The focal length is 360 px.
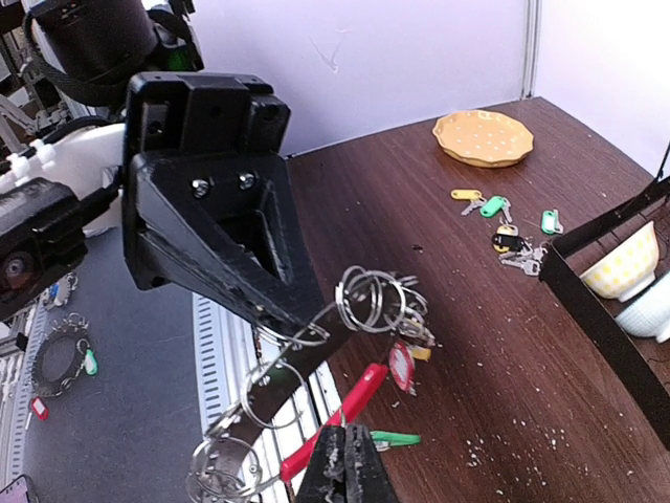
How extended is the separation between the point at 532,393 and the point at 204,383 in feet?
1.22

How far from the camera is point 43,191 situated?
0.09 meters

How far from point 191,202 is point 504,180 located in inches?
21.73

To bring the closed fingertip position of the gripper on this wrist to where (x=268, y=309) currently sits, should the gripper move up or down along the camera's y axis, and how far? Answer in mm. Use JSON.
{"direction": "up", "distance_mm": 35}

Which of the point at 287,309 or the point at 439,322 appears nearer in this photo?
the point at 287,309

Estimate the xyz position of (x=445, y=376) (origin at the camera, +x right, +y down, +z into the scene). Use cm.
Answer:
(11.3, 13.7, 35.2)

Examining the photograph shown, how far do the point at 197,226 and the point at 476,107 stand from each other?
0.88m

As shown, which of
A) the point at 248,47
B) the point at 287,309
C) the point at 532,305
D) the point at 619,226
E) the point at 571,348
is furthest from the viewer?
the point at 248,47

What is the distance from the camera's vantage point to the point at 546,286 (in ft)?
1.32

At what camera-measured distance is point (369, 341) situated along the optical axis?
0.40m

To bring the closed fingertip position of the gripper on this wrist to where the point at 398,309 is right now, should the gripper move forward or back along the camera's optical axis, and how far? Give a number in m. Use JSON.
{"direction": "forward", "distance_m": 0.039}

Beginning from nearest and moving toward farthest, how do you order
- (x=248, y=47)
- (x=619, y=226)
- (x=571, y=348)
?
(x=571, y=348) → (x=619, y=226) → (x=248, y=47)

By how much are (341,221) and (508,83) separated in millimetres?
629

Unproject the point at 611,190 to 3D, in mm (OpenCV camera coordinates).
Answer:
(482, -103, 496)

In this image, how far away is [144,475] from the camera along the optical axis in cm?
30.7

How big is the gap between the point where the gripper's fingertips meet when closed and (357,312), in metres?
0.04

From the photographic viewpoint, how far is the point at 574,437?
27.4cm

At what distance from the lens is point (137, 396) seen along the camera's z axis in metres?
0.38

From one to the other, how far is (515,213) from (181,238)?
0.50m

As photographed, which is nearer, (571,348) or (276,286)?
(276,286)

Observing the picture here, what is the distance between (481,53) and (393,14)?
24.9 centimetres

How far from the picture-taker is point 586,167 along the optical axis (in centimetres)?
54.5

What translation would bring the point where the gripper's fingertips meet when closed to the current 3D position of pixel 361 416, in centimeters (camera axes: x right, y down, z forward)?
(2.1, 11.8, 24.7)

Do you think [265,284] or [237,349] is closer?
[265,284]

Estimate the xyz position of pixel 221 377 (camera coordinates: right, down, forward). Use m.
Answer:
(-0.140, 0.153, 0.387)

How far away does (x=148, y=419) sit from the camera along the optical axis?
35.5cm

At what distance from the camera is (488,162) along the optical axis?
1.844ft
